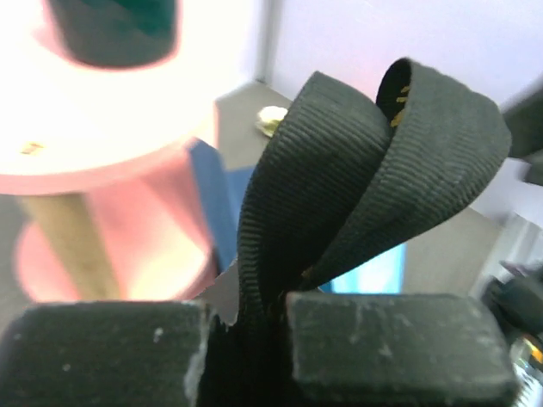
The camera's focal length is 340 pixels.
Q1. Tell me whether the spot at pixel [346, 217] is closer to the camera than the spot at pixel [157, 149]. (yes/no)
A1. Yes

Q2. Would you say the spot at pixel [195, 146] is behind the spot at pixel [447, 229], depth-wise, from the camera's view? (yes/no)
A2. No

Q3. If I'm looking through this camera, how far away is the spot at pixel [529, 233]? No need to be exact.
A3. ~27 in

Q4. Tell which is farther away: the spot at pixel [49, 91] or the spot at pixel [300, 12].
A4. The spot at pixel [300, 12]

